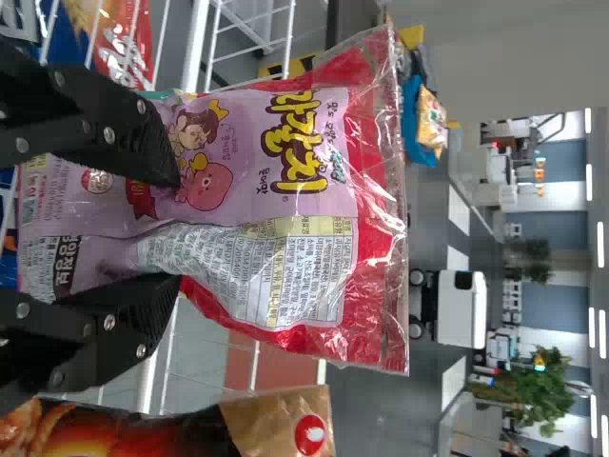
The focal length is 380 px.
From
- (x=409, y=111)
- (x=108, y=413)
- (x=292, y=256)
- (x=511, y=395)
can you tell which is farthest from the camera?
(x=511, y=395)

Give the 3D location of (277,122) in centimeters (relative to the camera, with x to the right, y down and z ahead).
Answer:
(-1.2, -3.9, 13.9)

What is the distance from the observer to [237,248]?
0.445 ft

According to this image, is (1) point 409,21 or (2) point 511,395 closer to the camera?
(1) point 409,21

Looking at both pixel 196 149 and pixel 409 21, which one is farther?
pixel 409 21

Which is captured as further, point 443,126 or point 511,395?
point 511,395

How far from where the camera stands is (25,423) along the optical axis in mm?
187

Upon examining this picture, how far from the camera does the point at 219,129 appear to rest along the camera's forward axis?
147mm

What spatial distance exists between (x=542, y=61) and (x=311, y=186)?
172.8 centimetres

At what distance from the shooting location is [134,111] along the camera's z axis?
0.134 m

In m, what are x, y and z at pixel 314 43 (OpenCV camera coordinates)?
(0.027, -0.848, 1.727)

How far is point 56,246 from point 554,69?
182.5 centimetres

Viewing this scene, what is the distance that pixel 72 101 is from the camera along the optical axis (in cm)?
11.1

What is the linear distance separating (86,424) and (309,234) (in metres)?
0.152

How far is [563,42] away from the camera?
1.370 m

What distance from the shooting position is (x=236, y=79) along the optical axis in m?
1.713

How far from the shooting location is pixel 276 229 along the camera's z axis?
5.24 inches

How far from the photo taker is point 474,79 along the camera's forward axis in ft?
5.214

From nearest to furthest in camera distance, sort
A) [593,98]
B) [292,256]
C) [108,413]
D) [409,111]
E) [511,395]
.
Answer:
[292,256] < [108,413] < [409,111] < [593,98] < [511,395]

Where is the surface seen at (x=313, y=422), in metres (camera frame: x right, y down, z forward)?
(0.002, 0.080, 0.151)

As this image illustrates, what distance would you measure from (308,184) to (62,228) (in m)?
0.104

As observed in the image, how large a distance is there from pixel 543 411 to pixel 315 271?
307.16 inches

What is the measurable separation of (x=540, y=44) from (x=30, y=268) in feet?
5.683
